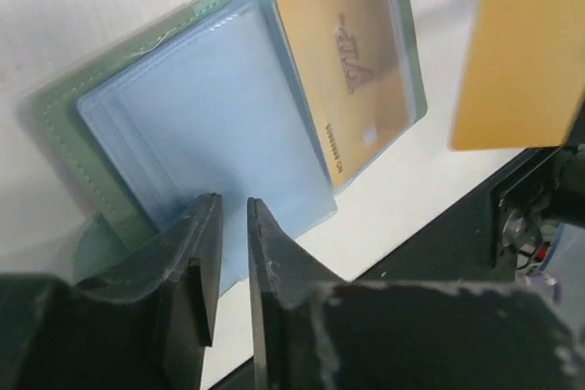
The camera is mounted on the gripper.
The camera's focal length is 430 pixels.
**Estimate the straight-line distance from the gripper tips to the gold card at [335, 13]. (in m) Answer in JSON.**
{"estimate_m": 0.081}

